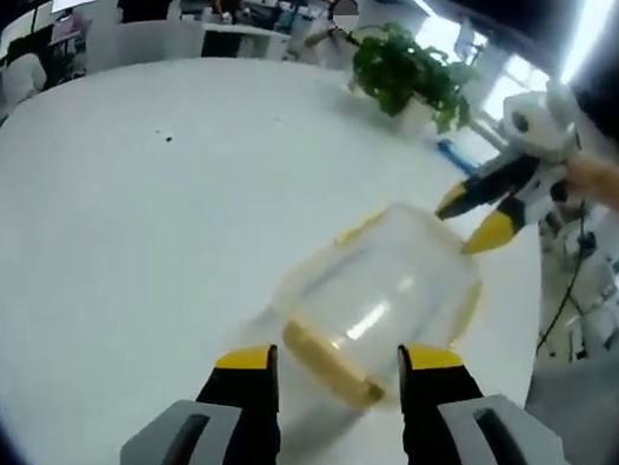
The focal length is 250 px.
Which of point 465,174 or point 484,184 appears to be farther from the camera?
point 465,174

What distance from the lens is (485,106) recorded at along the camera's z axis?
332.1 centimetres

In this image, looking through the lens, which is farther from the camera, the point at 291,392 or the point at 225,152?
the point at 225,152

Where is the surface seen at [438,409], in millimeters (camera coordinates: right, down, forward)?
(36, 53, 53)

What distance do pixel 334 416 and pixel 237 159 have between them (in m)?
0.315

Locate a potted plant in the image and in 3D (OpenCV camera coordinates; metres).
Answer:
(413, 65), at (0.234, -0.397, 0.458)

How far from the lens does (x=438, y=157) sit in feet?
2.012

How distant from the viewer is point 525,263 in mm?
392

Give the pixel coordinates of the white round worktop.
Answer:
(107, 217)

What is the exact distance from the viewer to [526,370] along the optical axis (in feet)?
0.677

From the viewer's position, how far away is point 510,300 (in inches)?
11.54

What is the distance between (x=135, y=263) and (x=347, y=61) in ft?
4.325

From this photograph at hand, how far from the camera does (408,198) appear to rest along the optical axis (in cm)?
39.2

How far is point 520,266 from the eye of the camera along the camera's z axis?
373 millimetres

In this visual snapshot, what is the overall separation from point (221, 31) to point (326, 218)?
3.139m

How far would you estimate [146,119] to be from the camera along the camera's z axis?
1.103ft

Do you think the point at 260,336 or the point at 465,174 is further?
the point at 465,174

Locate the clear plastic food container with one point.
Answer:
(385, 289)

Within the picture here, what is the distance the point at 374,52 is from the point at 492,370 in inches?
26.81

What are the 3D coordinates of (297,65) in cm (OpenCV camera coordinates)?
(-7.5, -73.1, 92.7)
